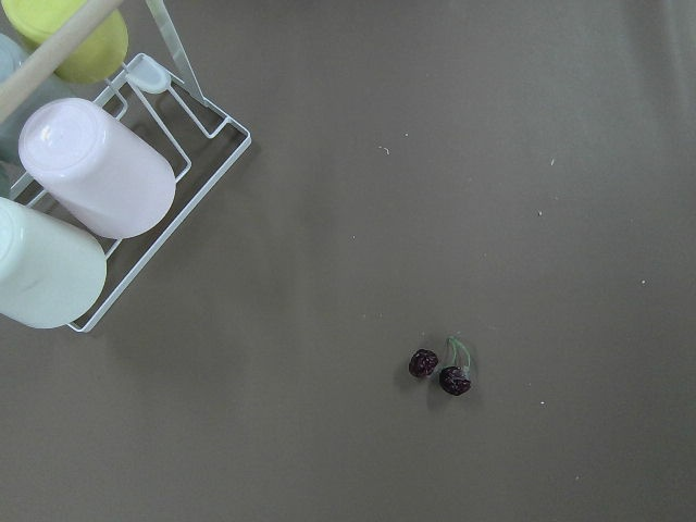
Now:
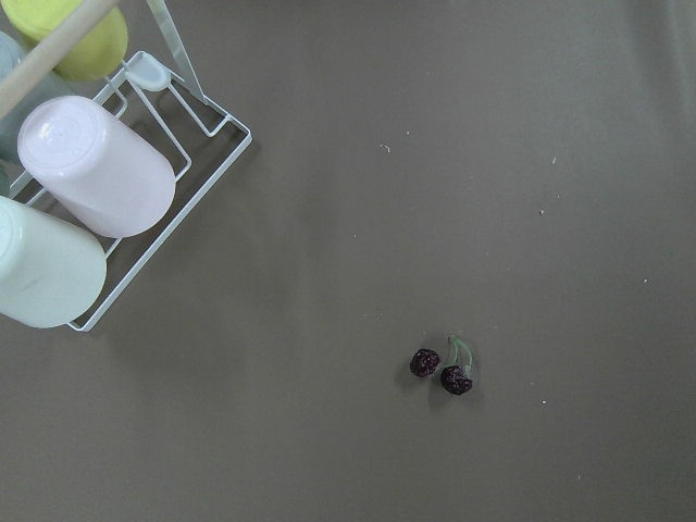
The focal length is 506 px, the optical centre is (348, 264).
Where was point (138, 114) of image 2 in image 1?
[139, 116]
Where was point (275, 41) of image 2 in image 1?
[275, 44]
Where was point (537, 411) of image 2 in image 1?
[536, 412]
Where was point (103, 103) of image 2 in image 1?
[104, 105]
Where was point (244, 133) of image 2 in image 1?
[243, 134]
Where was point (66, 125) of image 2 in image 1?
[67, 127]
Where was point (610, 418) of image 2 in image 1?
[608, 418]
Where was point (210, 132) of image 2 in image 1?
[210, 133]
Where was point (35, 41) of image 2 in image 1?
[36, 44]
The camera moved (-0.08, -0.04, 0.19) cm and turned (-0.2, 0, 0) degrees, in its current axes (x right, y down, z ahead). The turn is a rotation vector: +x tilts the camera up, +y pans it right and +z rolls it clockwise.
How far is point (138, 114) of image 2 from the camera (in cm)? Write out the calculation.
In image 1: (139, 116)
Lens distortion: small
Without the rotation = (139, 116) rotated by (0.2, 0, 0) degrees = (139, 114)
Shift in x = 139 - 138 = 1 px, too small to triangulate
Depth ≈ 46.4 cm
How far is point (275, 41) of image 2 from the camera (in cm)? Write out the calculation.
In image 1: (275, 44)
Lens distortion: small
Without the rotation = (275, 44) rotated by (0.2, 0, 0) degrees = (275, 42)
Shift in y = 42 - 41 = 1 px, too small to triangulate
Depth ≈ 49.2 cm
